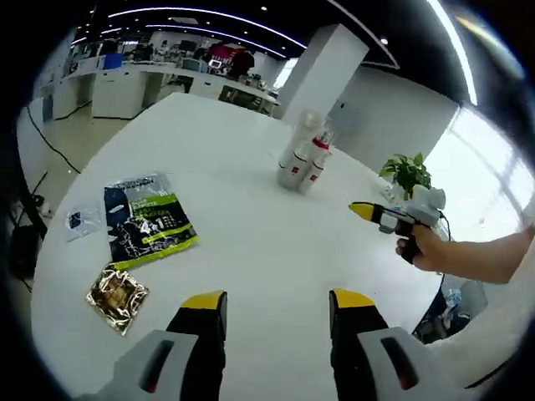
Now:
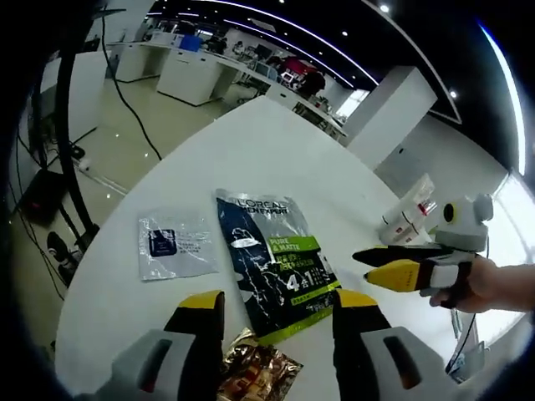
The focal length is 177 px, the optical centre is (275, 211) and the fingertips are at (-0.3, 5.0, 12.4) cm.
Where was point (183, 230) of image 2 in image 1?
[85, 211]
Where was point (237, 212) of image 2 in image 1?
[116, 192]
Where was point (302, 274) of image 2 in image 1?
[153, 221]
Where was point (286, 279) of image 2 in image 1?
[140, 226]
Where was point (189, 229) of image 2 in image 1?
[89, 209]
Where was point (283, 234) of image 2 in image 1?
[145, 197]
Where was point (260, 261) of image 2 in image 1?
[124, 217]
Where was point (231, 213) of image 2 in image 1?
[112, 193]
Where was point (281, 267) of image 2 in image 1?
[136, 218]
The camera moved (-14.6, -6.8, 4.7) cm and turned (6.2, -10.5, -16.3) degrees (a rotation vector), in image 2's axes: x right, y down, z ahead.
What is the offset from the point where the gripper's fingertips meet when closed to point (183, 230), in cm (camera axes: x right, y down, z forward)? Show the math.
In image 1: (85, 211)
Lens distortion: too large to triangulate
Estimated depth ≈ 13.1 cm
Right of the camera ≈ -7.5 cm
Down from the camera ≈ 1.6 cm
Offset = (right, down, depth) - fingertips = (-7.5, 1.6, 13.1) - (-0.3, 5.0, 12.4) = (-7.2, -3.4, 0.7) cm
Would the fingertips close on that exact spot? no
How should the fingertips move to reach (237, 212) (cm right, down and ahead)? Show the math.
In image 1: (116, 192)
Lens distortion: too large to triangulate
Estimated depth ≈ 17.8 cm
Right of the camera = (x - centre x) · depth / focal length = (237 - 275) · 17.8 / 177 = -3.8 cm
Down from the camera = (y - centre y) · depth / focal length = (212 - 211) · 17.8 / 177 = 0.1 cm
Offset = (right, down, depth) - fingertips = (-3.8, 0.1, 17.8) - (-0.3, 5.0, 12.4) = (-3.5, -4.9, 5.4) cm
Would the fingertips close on that exact spot? no
